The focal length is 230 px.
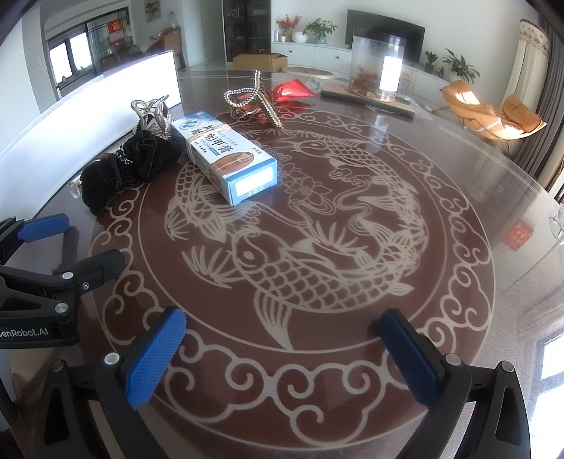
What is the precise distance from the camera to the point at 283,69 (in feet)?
7.345

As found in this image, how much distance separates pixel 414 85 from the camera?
177.8 cm

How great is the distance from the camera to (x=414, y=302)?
0.114 m

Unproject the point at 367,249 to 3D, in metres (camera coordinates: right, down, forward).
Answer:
(0.054, 0.012, 0.138)

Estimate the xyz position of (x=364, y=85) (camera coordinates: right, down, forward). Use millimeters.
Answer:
(132, -233, 300)

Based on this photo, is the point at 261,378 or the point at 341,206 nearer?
the point at 261,378

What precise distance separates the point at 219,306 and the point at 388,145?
23.2 centimetres

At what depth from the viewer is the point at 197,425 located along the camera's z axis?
0.073m

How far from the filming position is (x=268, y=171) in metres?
0.159

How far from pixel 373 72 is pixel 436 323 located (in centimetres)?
34.7

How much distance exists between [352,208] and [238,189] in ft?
0.266

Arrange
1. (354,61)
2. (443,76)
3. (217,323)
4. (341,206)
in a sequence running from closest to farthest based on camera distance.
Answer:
1. (217,323)
2. (341,206)
3. (354,61)
4. (443,76)

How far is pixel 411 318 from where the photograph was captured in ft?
0.353

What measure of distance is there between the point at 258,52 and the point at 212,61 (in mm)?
1412

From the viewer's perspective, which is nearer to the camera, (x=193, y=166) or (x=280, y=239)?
(x=280, y=239)

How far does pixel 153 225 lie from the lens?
15.0cm

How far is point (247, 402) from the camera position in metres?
0.083

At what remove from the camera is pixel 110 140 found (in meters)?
0.240

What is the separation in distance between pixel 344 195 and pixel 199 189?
0.113 meters

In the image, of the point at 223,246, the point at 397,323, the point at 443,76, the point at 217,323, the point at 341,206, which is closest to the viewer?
the point at 397,323

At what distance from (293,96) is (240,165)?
0.642ft

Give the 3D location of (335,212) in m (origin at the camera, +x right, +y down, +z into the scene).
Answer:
(0.037, -0.012, 0.157)
